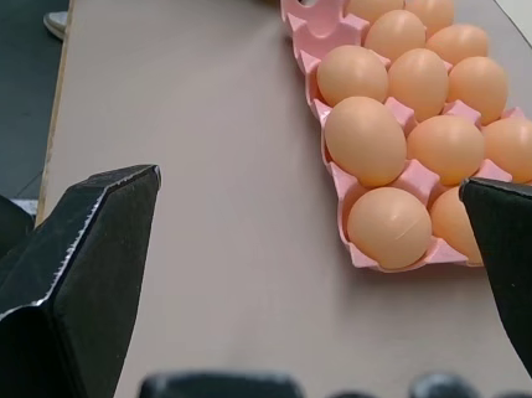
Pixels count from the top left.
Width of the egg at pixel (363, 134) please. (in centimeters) 4.7 cm
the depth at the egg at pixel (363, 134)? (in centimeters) 24.6 cm
